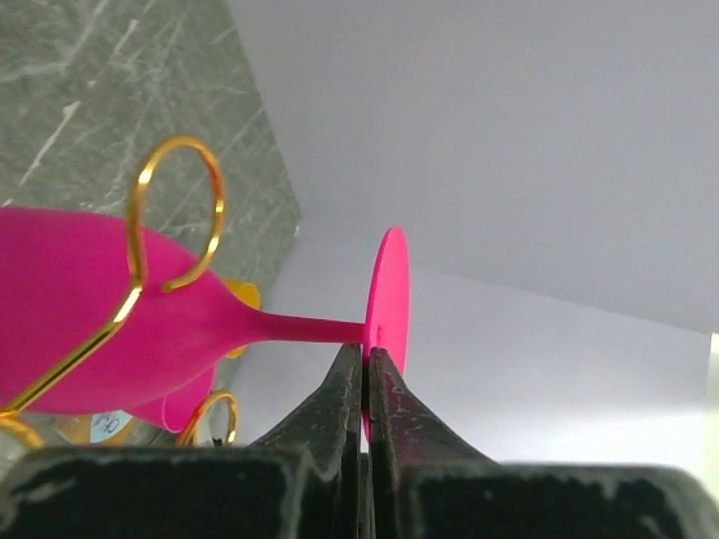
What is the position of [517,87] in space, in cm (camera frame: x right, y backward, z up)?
(19.8, -63.1, 22.8)

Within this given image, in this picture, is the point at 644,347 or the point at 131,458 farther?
the point at 644,347

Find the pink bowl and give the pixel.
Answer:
(49,300)

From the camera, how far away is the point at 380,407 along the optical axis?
0.303 feet

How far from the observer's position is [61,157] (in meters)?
0.478

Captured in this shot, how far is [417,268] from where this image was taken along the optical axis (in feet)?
3.601

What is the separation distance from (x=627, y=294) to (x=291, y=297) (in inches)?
26.26

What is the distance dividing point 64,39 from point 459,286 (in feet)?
2.663

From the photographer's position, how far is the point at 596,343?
0.984 metres

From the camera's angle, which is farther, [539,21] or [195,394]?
[539,21]

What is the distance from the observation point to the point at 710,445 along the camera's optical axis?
91.2 centimetres

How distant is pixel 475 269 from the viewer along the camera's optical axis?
3.436 feet

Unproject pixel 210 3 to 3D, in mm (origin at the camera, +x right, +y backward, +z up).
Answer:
(-186, -639, 331)

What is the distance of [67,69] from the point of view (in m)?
0.463

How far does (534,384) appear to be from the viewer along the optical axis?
3.151 feet

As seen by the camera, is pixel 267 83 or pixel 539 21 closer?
pixel 539 21

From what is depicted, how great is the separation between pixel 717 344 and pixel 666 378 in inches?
5.53

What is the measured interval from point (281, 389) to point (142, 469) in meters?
0.995
